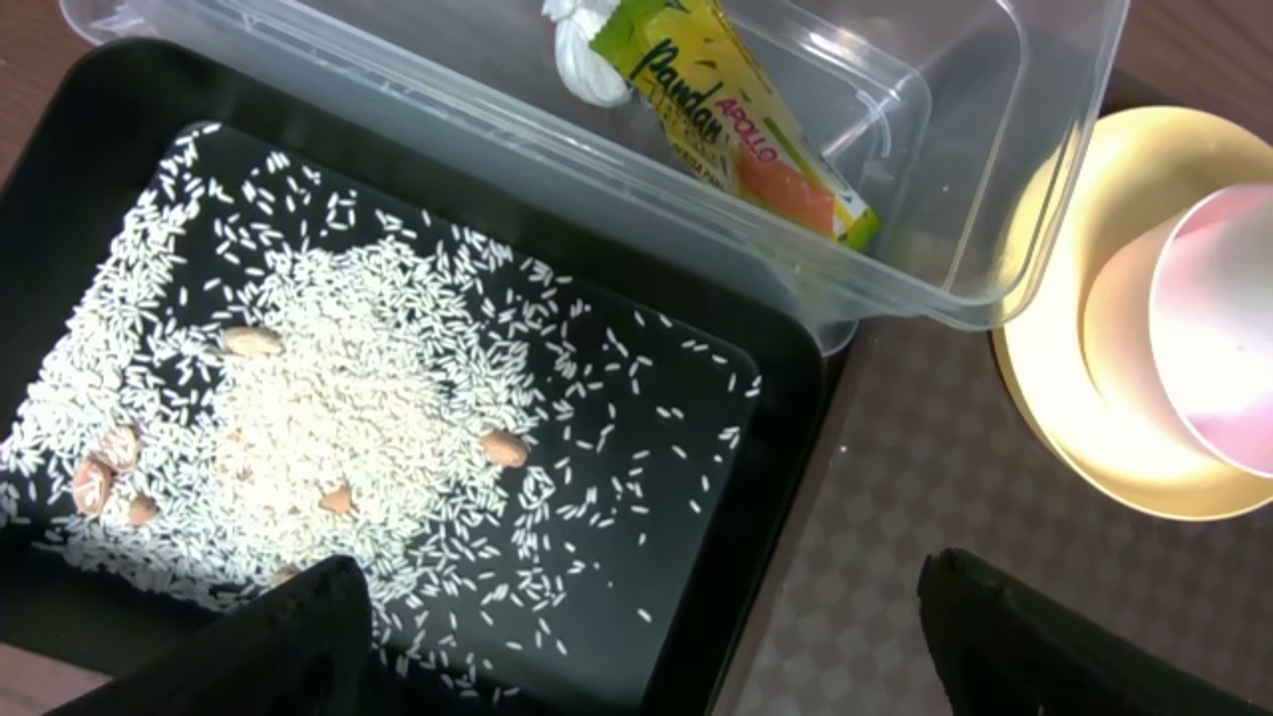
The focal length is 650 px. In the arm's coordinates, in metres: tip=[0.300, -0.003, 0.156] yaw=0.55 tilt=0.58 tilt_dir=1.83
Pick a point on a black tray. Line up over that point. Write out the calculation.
Black tray: at (786, 468)
Spot straight below the gripper: (560, 480)
Offset right in the image ≈ 0.085 m
Offset up in the image ≈ 0.005 m
Image right, in the arm's axes = (cos(yaw), sin(yaw)) = (cos(0.55), sin(0.55)) = (0.853, 0.523)
Image up, in the arm's axes = (-sin(yaw), cos(yaw)) = (-0.523, 0.853)
Move = offset right × image right + offset up × image up = 0.085 × (0.853, 0.523) + 0.005 × (-0.523, 0.853) = (0.070, 0.049) m
Goal = tip + move = (0.300, -0.003) + (0.070, 0.049) = (0.370, 0.046) m
Length of the move = √(0.070² + 0.049²) = 0.085 m
Lined up already (within 0.02 m)? 0.085 ≥ 0.02, so no
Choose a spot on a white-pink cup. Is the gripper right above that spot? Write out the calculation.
White-pink cup: at (1214, 329)
Spot straight below the gripper: (560, 480)
Offset right in the image ≈ 0.276 m
Offset up in the image ≈ 0.063 m
Image right, in the arm's axes = (cos(yaw), sin(yaw)) = (cos(0.55), sin(0.55)) = (0.853, 0.523)
Image up, in the arm's axes = (-sin(yaw), cos(yaw)) = (-0.523, 0.853)
Move = offset right × image right + offset up × image up = 0.276 × (0.853, 0.523) + 0.063 × (-0.523, 0.853) = (0.202, 0.198) m
Goal = tip + move = (0.300, -0.003) + (0.202, 0.198) = (0.502, 0.195) m
Length of the move = √(0.202² + 0.198²) = 0.283 m
Lined up (within 0.02 m)? 0.283 ≥ 0.02, so no
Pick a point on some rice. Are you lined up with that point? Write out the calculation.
Rice: at (329, 398)
Spot straight below the gripper: (560, 480)
Offset right in the image ≈ -0.088 m
Offset up in the image ≈ 0.031 m
Image right, in the arm's axes = (cos(yaw), sin(yaw)) = (cos(0.55), sin(0.55)) = (0.853, 0.523)
Image up, in the arm's axes = (-sin(yaw), cos(yaw)) = (-0.523, 0.853)
Move = offset right × image right + offset up × image up = -0.088 × (0.853, 0.523) + 0.031 × (-0.523, 0.853) = (-0.091, -0.020) m
Goal = tip + move = (0.300, -0.003) + (-0.091, -0.020) = (0.209, -0.023) m
Length of the move = √((-0.091)² + (-0.020)²) = 0.093 m
Lined up (within 0.02 m)? 0.093 ≥ 0.02, so no
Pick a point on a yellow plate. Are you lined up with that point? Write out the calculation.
Yellow plate: at (1045, 321)
Spot straight below the gripper: (560, 480)
Offset right in the image ≈ 0.216 m
Offset up in the image ≈ 0.069 m
Image right, in the arm's axes = (cos(yaw), sin(yaw)) = (cos(0.55), sin(0.55)) = (0.853, 0.523)
Image up, in the arm's axes = (-sin(yaw), cos(yaw)) = (-0.523, 0.853)
Move = offset right × image right + offset up × image up = 0.216 × (0.853, 0.523) + 0.069 × (-0.523, 0.853) = (0.148, 0.172) m
Goal = tip + move = (0.300, -0.003) + (0.148, 0.172) = (0.448, 0.169) m
Length of the move = √(0.148² + 0.172²) = 0.227 m
Lined up (within 0.02 m)? 0.227 ≥ 0.02, so no
